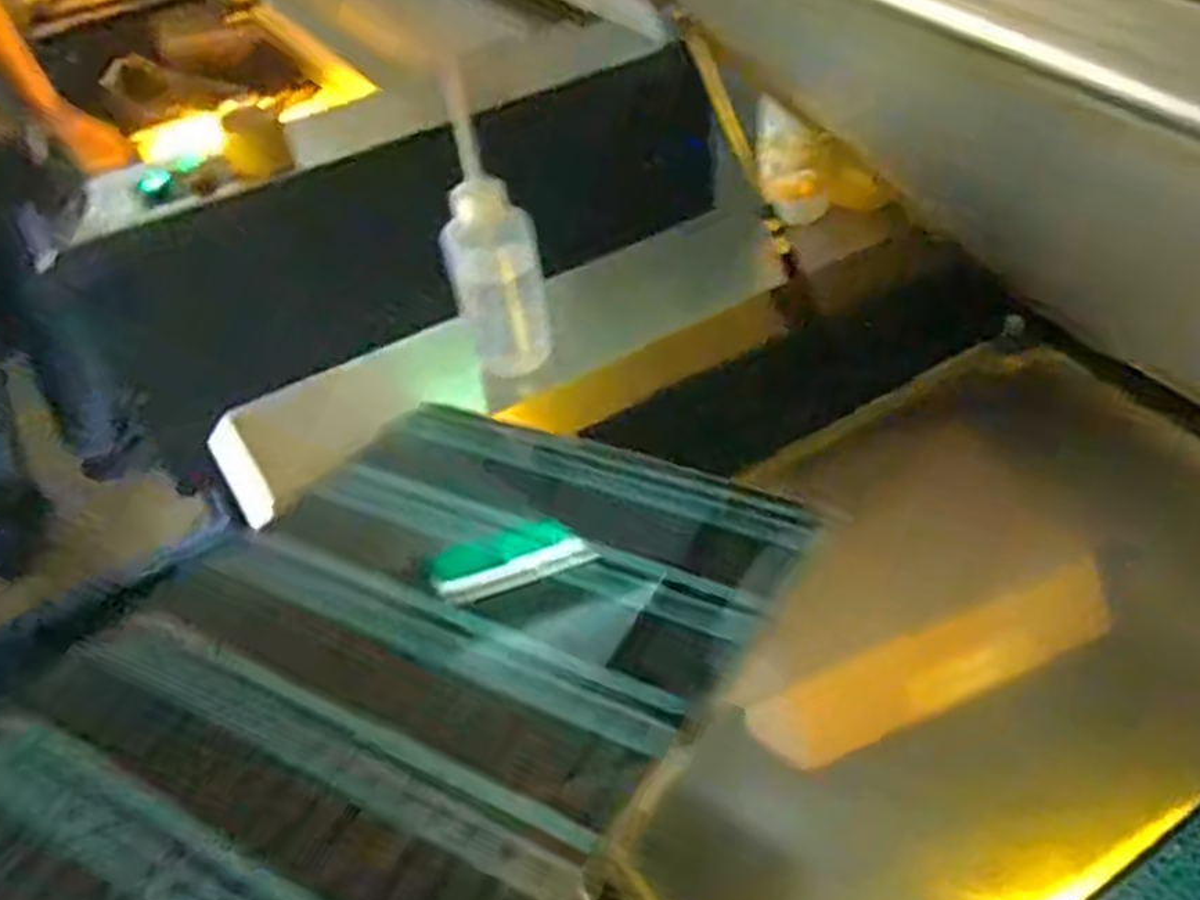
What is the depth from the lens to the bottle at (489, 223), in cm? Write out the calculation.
Opposite edges: (445, 68), (522, 380)
Actual span parallel to the image plane ≈ 27.7 cm
Span in pixels = sqrt((522 - 445)^2 + (380 - 68)^2) = 321 px
Focal length ≈ 990 px
Depth = focal length * actual span / span in pixels = 990 * 27.7 / 321 = 85.4 cm
